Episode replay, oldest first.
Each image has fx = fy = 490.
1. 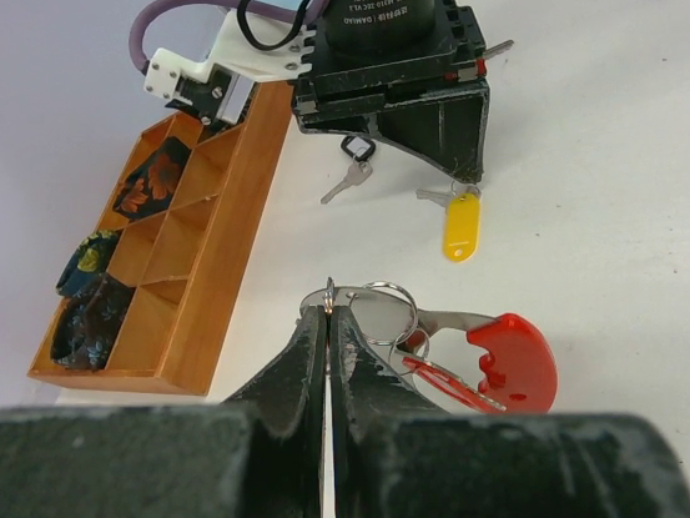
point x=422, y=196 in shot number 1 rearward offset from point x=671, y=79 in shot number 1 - 3 inches.
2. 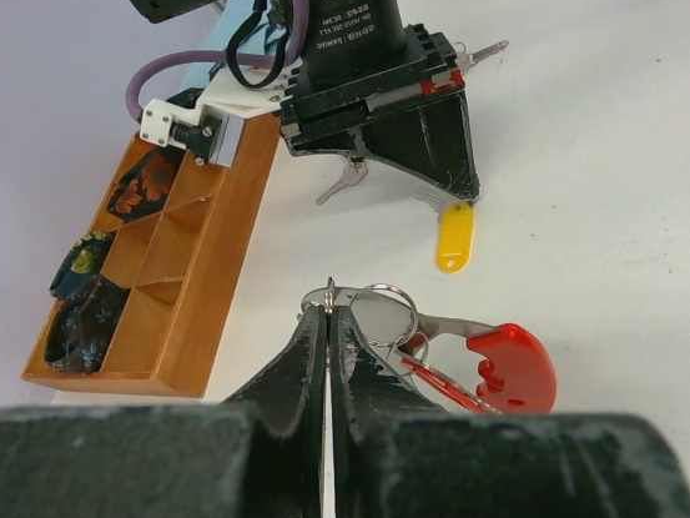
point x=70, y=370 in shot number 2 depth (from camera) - 17 inches.
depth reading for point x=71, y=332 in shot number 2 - 17 inches.
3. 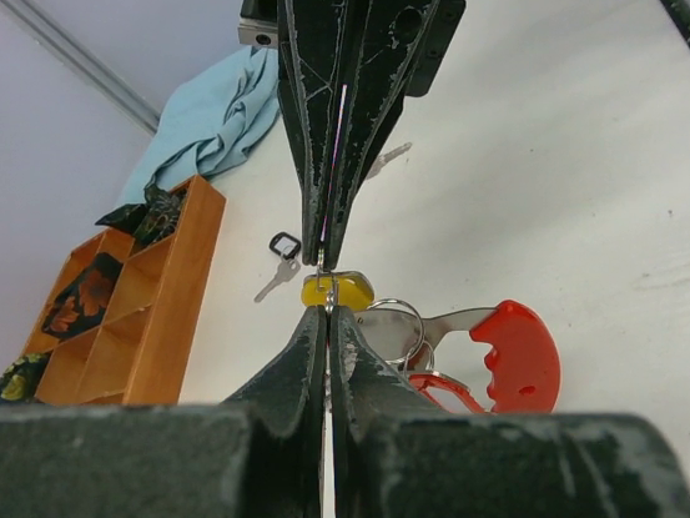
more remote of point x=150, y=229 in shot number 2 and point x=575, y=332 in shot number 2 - Point x=150, y=229 in shot number 2.
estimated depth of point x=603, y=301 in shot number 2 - 10 inches.
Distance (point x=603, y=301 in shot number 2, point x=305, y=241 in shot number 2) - 9 inches.
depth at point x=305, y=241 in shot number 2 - 16 inches.
